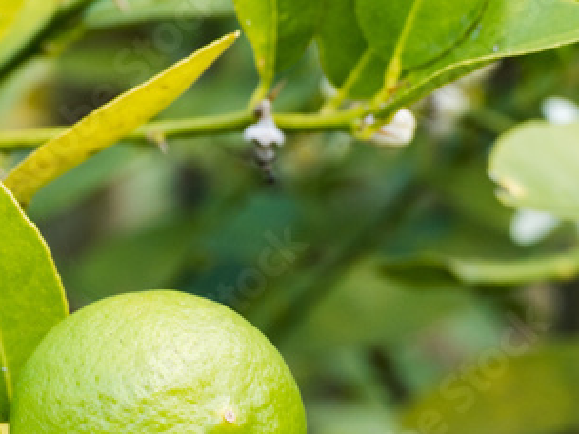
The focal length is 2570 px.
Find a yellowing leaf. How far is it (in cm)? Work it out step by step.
Pixel: (111, 122)
Endpoints: (10, 191), (235, 39)
Size in pixels = sqrt((235 - 10)^2 + (191 - 39)^2) = 272 px
Real size: about 4.1 cm
Distance from the camera = focal length * real size / size in pixels = 2570 * 4.1 / 272 = 38.7 cm
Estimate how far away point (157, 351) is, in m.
0.365
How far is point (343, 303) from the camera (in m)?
0.615
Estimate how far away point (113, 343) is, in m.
0.366
